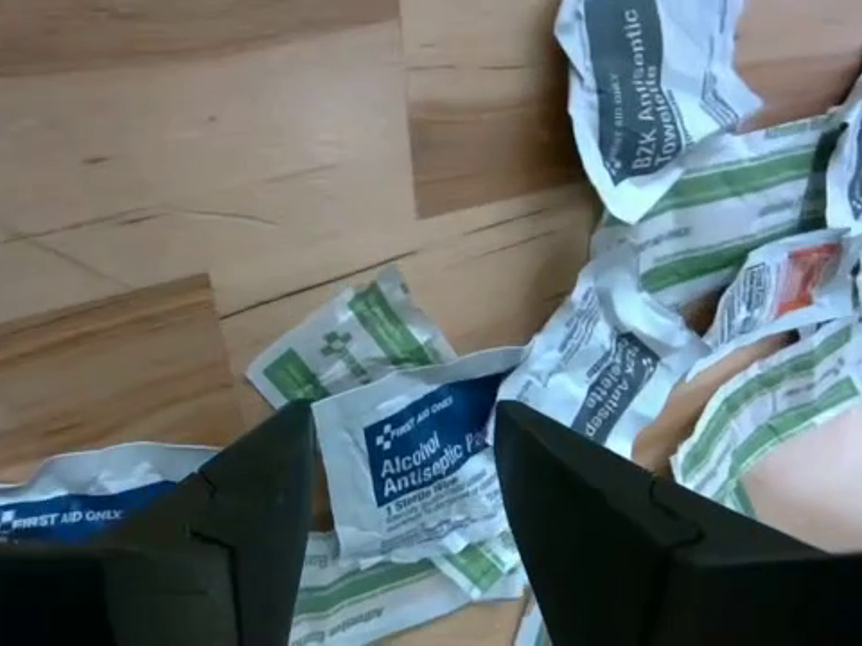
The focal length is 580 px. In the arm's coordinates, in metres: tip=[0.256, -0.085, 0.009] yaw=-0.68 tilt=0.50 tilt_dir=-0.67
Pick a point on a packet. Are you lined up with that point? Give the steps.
Packet: pixel (417, 449)
Where the gripper would land: (382, 410)
Gap right in the image ≈ 0.009 m
Gap up in the image ≈ -0.011 m
Image right, in the arm's axes = (cos(yaw), sin(yaw)) = (cos(-0.68), sin(-0.68)) = (0.778, -0.629)
Image up, in the arm's axes = (-sin(yaw), cos(yaw)) = (0.629, 0.778)
Move = gap right × image right + gap up × image up = 0.009 × (0.778, -0.629) + (-0.011) × (0.629, 0.778) = (0.000, -0.014) m
Target = tip + move = (0.256, -0.085) + (0.000, -0.014) = (0.256, -0.099) m
Distance to move = √(0.000² + (-0.014)²) = 0.014 m
Lined up (within 0.02 m)? 0.014 < 0.02, so yes
